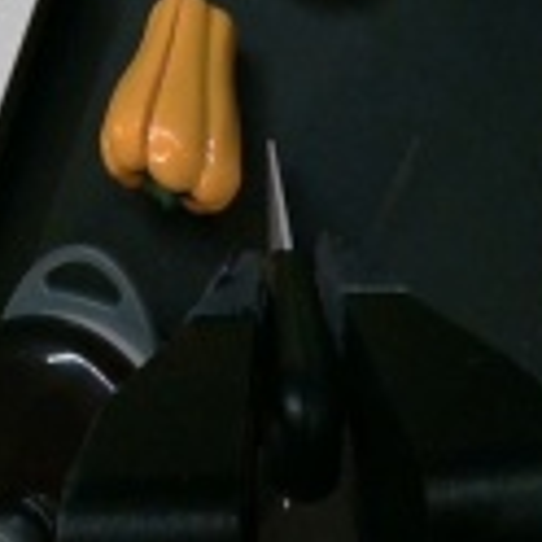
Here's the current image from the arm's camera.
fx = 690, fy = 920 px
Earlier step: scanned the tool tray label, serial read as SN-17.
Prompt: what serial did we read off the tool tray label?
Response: The tool tray label read SN-17.

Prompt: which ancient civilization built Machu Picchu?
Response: Machu Picchu was built by the Inca.

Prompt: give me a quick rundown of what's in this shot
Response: A gripper is holding a dark-handled tool with a thin pointed metal tip over a dark surface, with a yellow-orange pepper nearby and a dark object with a grey looped tab at the left.

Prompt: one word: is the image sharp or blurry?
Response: Blurry

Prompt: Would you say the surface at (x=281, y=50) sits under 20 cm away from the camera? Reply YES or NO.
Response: NO

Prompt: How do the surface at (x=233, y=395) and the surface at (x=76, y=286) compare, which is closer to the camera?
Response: The surface at (x=233, y=395)

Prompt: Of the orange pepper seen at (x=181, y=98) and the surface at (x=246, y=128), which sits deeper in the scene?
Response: The surface at (x=246, y=128)

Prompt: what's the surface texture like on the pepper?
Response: Glossy with lengthwise grooves

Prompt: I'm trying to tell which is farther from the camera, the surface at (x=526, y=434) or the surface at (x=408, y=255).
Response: The surface at (x=408, y=255)

